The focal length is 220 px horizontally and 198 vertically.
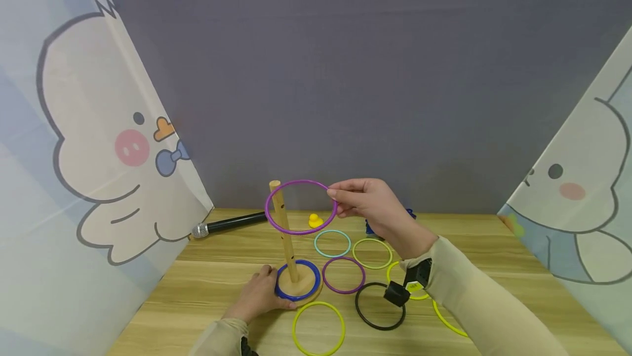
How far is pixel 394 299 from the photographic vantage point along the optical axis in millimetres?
294

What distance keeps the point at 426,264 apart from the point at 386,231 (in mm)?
62

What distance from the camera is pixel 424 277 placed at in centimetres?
27.7

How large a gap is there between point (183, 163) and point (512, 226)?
1.020 metres

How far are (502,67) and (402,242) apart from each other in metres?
1.850

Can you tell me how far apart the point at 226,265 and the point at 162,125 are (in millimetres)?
439

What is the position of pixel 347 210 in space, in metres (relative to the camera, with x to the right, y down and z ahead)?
(0.048, 0.057, 0.357)

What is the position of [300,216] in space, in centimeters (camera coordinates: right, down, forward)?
(-6.2, 15.2, 79.4)

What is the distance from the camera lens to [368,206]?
0.313m

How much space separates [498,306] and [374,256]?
0.364m

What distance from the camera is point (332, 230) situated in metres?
0.716

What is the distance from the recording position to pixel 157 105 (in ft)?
1.782

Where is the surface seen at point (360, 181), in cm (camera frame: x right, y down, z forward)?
(6.8, 0.6, 35.6)

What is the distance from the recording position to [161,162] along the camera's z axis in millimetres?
561

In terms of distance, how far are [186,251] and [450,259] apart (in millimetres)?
685

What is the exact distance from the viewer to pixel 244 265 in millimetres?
608

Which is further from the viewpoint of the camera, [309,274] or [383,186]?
[309,274]

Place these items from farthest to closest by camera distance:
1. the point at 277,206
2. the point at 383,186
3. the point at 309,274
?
the point at 309,274 > the point at 277,206 > the point at 383,186

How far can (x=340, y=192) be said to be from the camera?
34.2cm

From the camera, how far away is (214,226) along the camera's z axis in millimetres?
720

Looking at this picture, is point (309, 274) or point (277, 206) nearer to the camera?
point (277, 206)

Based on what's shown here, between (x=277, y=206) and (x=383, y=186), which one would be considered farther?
(x=277, y=206)

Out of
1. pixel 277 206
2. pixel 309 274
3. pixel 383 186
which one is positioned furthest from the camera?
pixel 309 274
